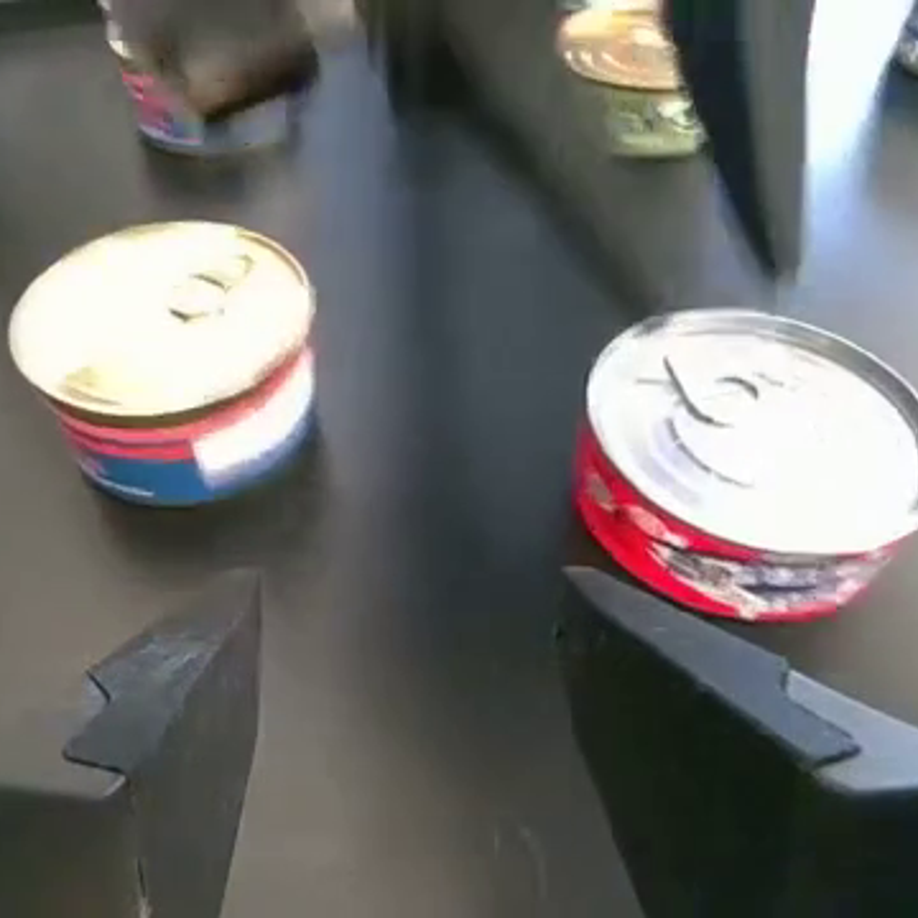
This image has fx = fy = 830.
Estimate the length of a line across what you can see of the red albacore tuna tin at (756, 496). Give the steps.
True size ~ 7.7 cm
Endpoints: (735, 615), (788, 318)
Size in pixels = sqrt((788 - 735)**2 + (615 - 318)**2) = 302 px
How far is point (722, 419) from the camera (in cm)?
19.7
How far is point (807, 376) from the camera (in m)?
0.204
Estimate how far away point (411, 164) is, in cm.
38.0
